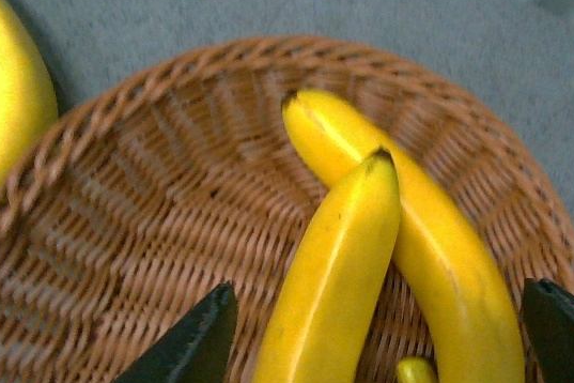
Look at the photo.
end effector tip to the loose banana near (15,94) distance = 20.5 cm
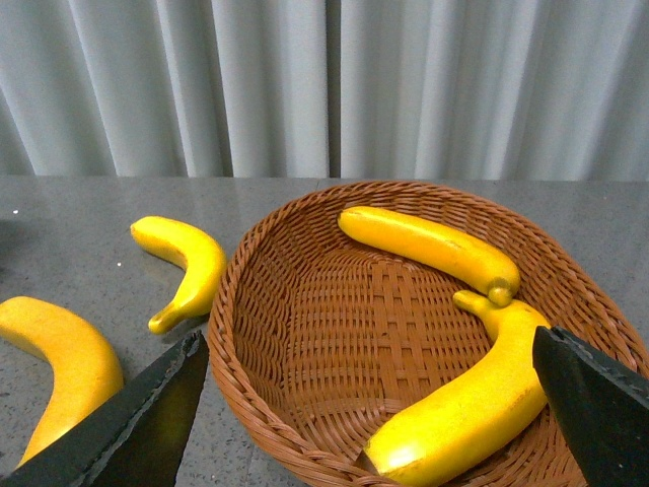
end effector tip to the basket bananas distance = 27.7 cm
